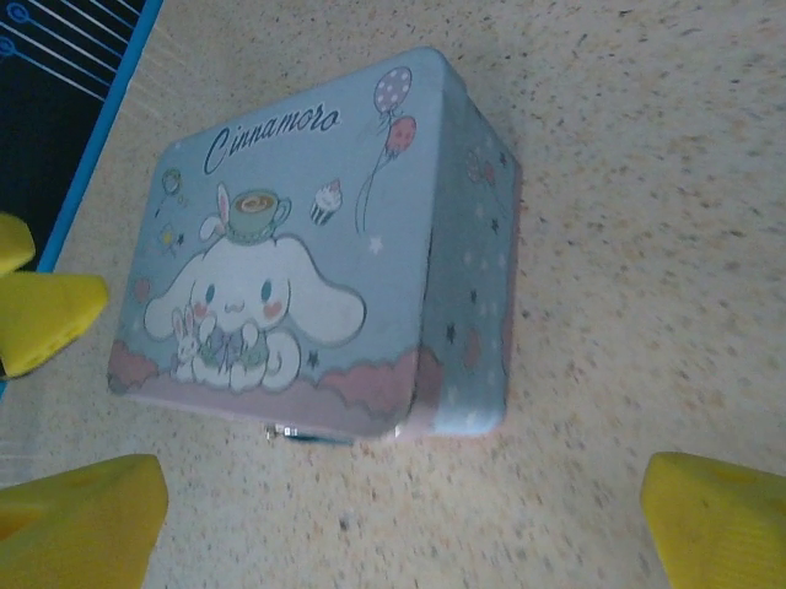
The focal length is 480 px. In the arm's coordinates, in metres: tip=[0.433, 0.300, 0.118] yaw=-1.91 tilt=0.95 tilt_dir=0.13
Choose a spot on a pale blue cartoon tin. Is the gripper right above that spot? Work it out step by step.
Pale blue cartoon tin: pixel (321, 288)
Where the gripper would land: (556, 474)
Offset right in the picture ≈ -0.047 m
Offset up in the picture ≈ 0.059 m
Picture right, in the arm's axes = (cos(yaw), sin(yaw)) = (cos(-1.91), sin(-1.91)) = (-0.333, -0.943)
Picture up, in the arm's axes = (-sin(yaw), cos(yaw)) = (0.943, -0.333)
Move = offset right * picture right + offset up * picture up = -0.047 * (-0.333, -0.943) + 0.059 * (0.943, -0.333) = (0.071, 0.025) m
Goal = tip + move = (0.433, 0.300) + (0.071, 0.025) = (0.504, 0.325) m
Length of the move = sqrt(0.071^2 + 0.025^2) = 0.075 m
Lined up (within 0.02 m)? 0.075 >= 0.02, so no
